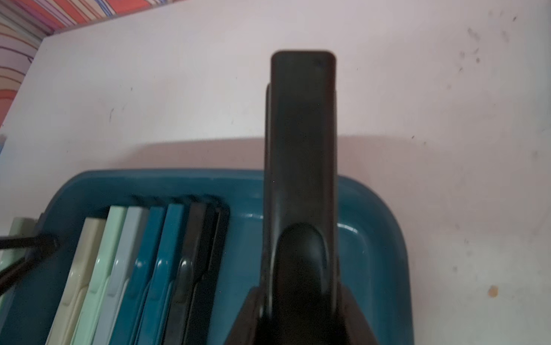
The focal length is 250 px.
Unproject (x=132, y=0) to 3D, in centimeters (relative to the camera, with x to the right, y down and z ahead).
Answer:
(-27.4, -31.3, 49.8)

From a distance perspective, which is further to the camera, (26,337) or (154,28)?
(154,28)

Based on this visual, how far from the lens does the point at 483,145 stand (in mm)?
202

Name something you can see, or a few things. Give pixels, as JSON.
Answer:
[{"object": "black pliers", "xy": [301, 168]}]

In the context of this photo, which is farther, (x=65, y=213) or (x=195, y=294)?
(x=65, y=213)

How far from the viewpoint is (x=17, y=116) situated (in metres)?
0.52

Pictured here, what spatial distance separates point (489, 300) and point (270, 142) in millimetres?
210

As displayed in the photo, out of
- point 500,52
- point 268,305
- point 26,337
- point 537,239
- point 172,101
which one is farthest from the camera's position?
point 172,101

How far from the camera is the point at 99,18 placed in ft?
1.82

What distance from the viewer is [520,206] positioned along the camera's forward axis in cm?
18.1

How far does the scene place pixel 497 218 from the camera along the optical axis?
0.18 meters

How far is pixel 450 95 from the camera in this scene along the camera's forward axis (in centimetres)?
22.5

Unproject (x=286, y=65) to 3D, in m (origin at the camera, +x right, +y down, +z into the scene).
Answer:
(0.004, -0.033, 0.082)

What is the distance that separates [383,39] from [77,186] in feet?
1.21

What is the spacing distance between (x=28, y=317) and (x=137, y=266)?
0.379ft

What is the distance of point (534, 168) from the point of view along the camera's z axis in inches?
7.23

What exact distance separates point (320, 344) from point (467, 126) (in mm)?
230

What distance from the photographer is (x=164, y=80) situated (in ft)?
1.29
